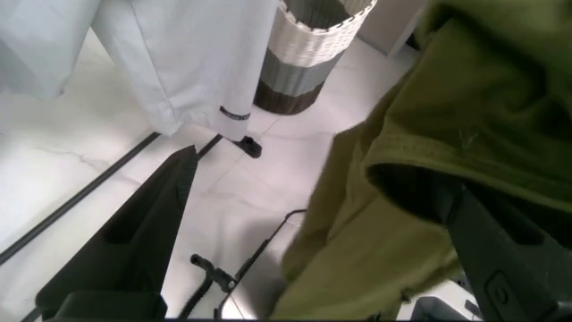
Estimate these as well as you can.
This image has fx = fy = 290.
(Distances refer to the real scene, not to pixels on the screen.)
Operator: How much distance lies between point (185, 304) and point (55, 111), point to point?
Robot: approximately 65.6 cm
Operator: depth of point (362, 89)
Robot: approximately 127.8 cm
Operator: Identify whichever of point (128, 173) and point (17, 303) lies farther from the camera.
Robot: point (128, 173)
Operator: Tell me the distance from the viewpoint to point (55, 111).
Robot: approximately 83.0 cm
